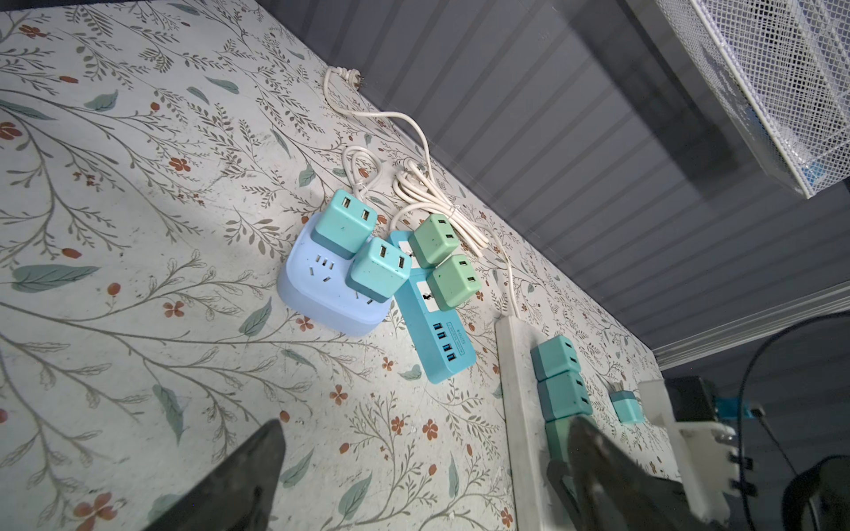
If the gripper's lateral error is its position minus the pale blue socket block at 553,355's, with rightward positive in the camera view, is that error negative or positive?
negative
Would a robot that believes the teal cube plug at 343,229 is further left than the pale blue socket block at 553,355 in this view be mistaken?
no
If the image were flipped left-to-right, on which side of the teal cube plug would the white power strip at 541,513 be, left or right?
left
